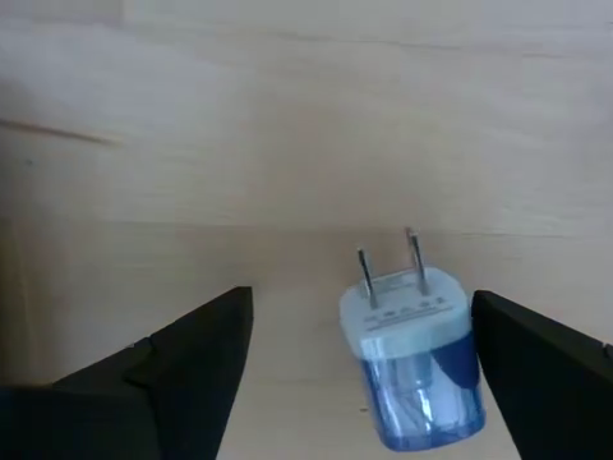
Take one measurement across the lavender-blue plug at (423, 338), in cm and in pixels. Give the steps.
Real size ≈ 2.7 cm
Opposite edges: (359, 360), (471, 322)
Size in pixels = √((471 - 359)² + (360 - 322)²) = 118 px
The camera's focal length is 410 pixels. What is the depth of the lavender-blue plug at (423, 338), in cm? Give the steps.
Distance = focal length · real size / size in pixels = 410 · 2.7 / 118 = 9.4 cm
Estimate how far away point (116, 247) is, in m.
0.109
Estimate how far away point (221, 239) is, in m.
0.111
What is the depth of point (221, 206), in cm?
10.8
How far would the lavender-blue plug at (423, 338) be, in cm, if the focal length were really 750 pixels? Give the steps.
Distance = focal length · real size / size in pixels = 750 · 2.7 / 118 = 17.2 cm
